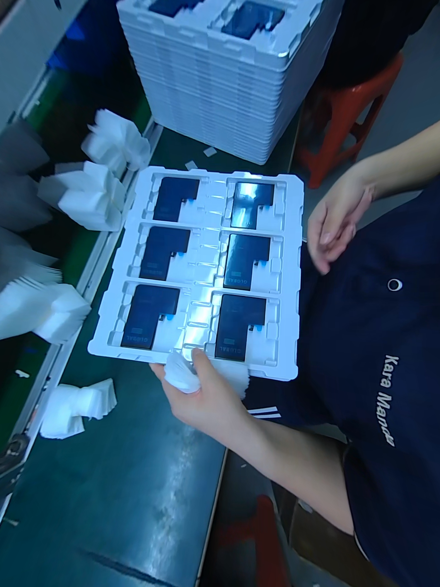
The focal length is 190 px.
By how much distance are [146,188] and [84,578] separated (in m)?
0.58

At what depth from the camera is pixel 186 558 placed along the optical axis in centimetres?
26.3

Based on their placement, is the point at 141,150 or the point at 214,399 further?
the point at 141,150

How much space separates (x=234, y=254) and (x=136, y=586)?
1.583 feet

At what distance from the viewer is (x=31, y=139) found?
395 mm

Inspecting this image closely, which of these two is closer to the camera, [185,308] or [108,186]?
[185,308]

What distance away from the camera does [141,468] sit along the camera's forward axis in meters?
0.29

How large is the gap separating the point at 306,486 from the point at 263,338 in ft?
0.56

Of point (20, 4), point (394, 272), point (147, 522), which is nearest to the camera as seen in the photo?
point (394, 272)

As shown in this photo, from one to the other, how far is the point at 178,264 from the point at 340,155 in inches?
50.82

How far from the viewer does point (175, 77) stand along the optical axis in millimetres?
336

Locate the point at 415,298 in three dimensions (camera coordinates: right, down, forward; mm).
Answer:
(167, 5, 164)

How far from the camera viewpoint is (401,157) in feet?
0.88

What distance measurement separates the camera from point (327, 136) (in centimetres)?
98.3

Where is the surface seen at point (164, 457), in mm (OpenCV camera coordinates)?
(-84, 248, 291)

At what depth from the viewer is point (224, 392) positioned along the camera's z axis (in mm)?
216

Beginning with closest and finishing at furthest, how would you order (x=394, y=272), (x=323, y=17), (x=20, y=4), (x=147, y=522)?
(x=394, y=272)
(x=20, y=4)
(x=147, y=522)
(x=323, y=17)

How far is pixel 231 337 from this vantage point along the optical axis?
270 mm

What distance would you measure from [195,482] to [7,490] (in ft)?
0.91

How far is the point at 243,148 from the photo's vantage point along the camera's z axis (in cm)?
39.1

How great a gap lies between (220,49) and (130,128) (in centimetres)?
19.3

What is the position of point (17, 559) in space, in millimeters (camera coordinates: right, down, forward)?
(-286, 375, 270)
